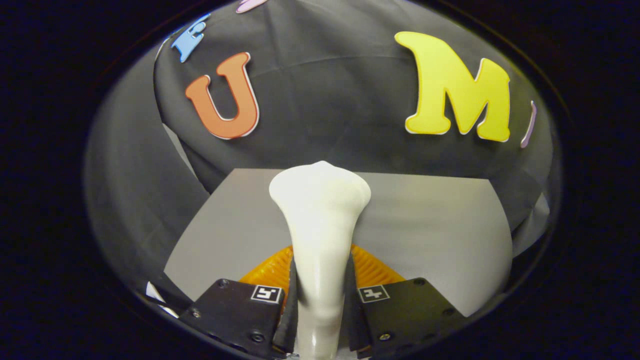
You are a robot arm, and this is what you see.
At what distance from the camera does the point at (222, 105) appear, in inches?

13.3 in

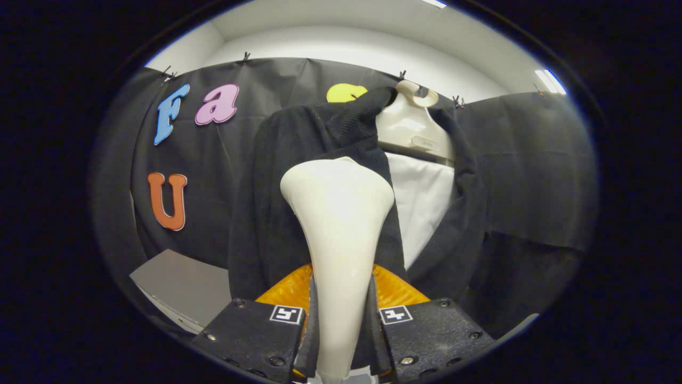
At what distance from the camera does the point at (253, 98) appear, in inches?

19.9 in

